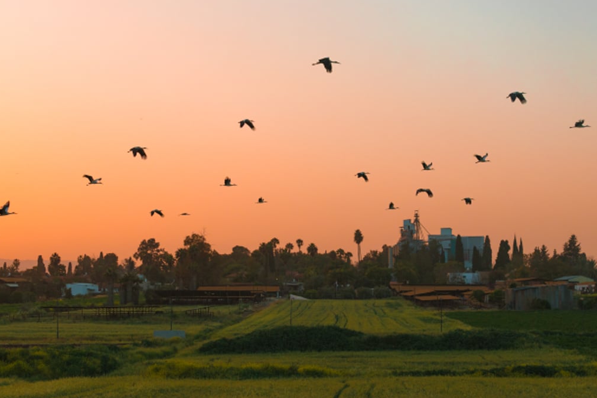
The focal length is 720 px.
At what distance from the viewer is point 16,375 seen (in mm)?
40329

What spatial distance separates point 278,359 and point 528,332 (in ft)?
89.7

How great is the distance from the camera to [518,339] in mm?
55331

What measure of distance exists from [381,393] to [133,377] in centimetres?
1480

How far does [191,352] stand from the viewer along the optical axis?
2104 inches

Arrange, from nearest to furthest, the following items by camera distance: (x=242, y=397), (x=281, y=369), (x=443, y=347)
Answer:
(x=242, y=397), (x=281, y=369), (x=443, y=347)

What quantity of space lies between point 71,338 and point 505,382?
1533 inches

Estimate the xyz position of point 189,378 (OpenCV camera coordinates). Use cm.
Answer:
(-615, 1012, 4052)

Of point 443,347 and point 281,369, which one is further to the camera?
point 443,347

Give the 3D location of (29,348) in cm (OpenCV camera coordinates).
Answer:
(-1729, 963, 4637)

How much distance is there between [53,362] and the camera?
42222mm

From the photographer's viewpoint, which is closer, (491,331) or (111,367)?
(111,367)

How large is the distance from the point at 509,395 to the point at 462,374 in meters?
7.83

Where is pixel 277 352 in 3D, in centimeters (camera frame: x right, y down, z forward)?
(-151, 1126, 5261)

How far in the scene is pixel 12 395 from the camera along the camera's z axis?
33425mm

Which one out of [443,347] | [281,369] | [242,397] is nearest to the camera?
[242,397]

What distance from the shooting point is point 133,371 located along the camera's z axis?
43.6m

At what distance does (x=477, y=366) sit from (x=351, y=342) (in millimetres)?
12208

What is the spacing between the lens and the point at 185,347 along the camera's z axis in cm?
5679

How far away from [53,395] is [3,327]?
47680 millimetres

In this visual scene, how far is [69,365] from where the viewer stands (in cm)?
4238

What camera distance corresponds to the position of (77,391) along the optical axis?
1379 inches

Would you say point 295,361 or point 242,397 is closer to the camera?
point 242,397
